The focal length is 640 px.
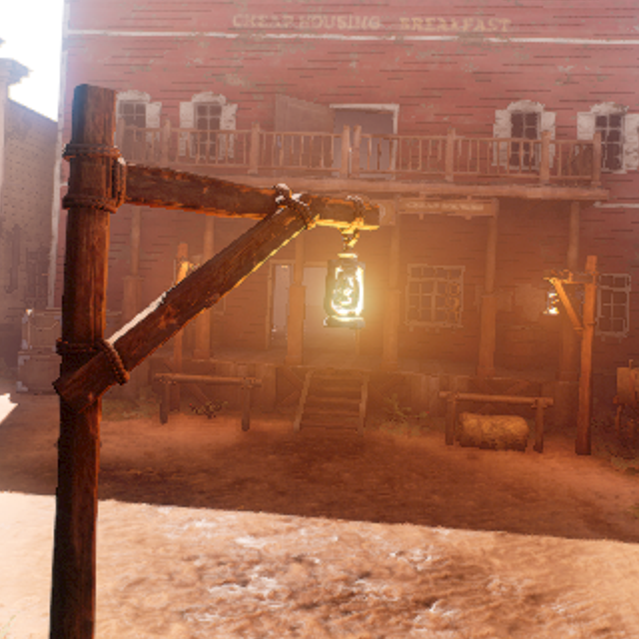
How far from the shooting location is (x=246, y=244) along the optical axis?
10.1ft

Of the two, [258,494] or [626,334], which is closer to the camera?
[258,494]

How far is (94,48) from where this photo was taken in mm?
16734

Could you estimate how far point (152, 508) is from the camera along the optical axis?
24.6 ft

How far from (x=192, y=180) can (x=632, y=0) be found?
1617 centimetres

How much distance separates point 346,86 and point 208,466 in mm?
10646

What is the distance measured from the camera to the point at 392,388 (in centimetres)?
1343

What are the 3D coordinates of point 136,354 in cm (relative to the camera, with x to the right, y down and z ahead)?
(-79, 14, 283)

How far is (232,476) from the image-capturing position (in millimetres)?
8842

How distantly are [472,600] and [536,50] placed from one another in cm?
1393

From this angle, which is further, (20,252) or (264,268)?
(20,252)

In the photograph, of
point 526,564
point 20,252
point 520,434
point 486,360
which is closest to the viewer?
point 526,564

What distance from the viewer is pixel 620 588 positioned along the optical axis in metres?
5.83

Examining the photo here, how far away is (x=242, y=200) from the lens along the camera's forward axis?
10.4 feet

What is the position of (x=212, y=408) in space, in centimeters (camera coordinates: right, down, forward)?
(-209, 172, 1289)

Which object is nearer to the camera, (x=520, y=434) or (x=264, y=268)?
(x=520, y=434)

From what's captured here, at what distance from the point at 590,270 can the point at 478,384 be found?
11.4ft

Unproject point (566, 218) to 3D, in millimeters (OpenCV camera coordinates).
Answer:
(6090, -2522, 15355)

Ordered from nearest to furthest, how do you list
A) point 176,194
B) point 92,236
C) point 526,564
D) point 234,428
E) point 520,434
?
point 92,236
point 176,194
point 526,564
point 520,434
point 234,428

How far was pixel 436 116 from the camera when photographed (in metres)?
15.7

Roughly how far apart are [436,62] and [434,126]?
63.1 inches

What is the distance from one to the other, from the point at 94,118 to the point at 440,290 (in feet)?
79.7

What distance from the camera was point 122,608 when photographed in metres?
5.19
